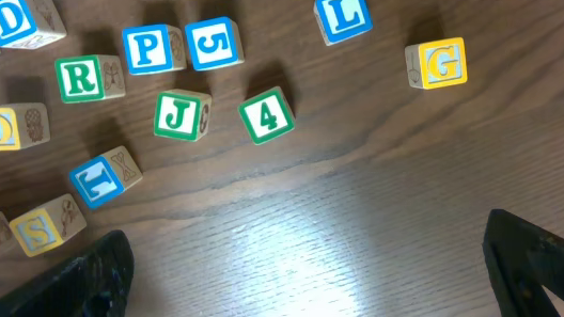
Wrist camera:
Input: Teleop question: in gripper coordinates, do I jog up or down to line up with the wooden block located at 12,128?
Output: down
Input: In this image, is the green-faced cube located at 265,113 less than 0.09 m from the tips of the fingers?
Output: no
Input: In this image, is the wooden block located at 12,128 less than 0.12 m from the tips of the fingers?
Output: no
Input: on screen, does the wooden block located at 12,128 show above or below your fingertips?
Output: above
